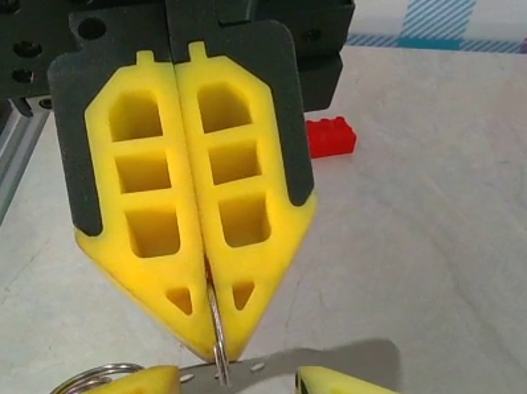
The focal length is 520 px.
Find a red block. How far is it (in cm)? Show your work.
Pixel: (330, 136)
Edges: (329, 119), (334, 154)
Size in pixels = √((334 - 329)² + (154 - 119)²) = 35 px
Actual size ≈ 3.4 cm
Distance from the camera = focal length × actual size / size in pixels = 520 × 3.4 / 35 = 50.5 cm
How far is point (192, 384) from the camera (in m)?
0.32
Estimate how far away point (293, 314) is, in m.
0.36
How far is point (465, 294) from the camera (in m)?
0.38
